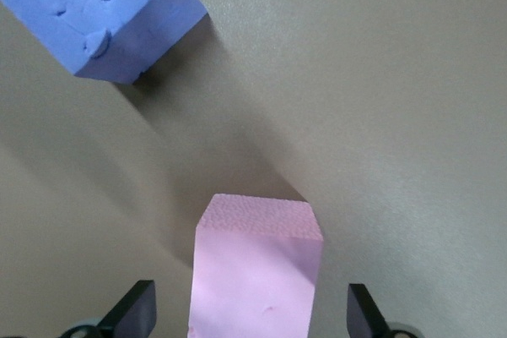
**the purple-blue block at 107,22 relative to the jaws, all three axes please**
About 5.5 centimetres left, 12.5 centimetres up and 2.6 centimetres back.

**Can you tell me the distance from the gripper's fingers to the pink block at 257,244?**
Around 3.3 centimetres, I'd say.

